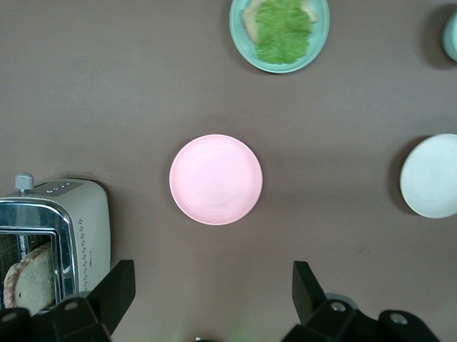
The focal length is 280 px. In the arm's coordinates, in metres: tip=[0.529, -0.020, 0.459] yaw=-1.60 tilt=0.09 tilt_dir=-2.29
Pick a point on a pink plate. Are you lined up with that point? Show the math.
Pink plate: at (216, 171)
Where the gripper would land: (212, 173)
Gap right in the image ≈ 0.010 m
Gap up in the image ≈ 0.004 m
Image right, in the arm's axes = (cos(yaw), sin(yaw)) = (cos(-1.60), sin(-1.60)) = (-0.029, -1.000)
Image up, in the arm's axes = (-sin(yaw), cos(yaw)) = (1.000, -0.029)
Move = gap right × image right + gap up × image up = 0.010 × (-0.029, -1.000) + 0.004 × (1.000, -0.029) = (0.004, -0.010) m
Goal = tip + move = (0.529, -0.020) + (0.004, -0.010) = (0.533, -0.030) m
Distance to move = √(0.004² + (-0.010)²) = 0.011 m
Lined up (within 0.02 m)? 0.011 < 0.02, so yes
